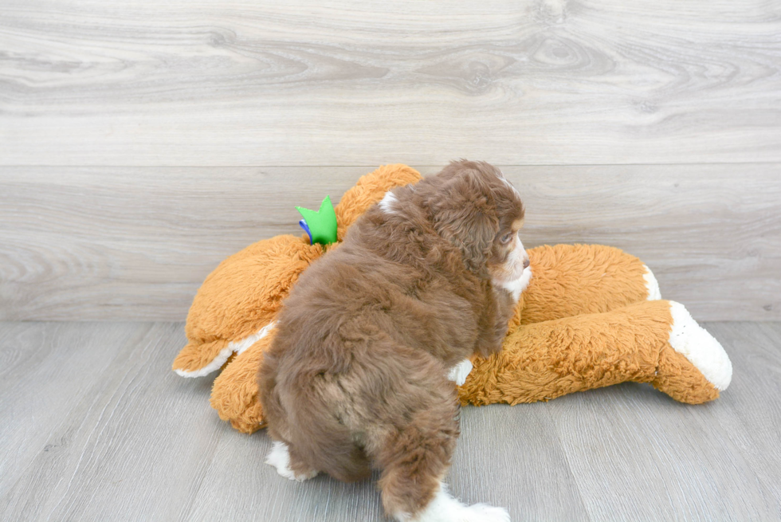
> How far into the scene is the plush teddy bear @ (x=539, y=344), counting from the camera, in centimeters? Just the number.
73
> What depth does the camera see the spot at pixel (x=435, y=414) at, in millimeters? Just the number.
577
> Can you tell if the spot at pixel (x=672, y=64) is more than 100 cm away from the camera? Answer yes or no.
No.
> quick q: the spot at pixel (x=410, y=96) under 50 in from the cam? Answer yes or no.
Yes.
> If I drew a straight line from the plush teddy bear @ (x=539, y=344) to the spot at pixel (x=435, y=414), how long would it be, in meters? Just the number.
0.19
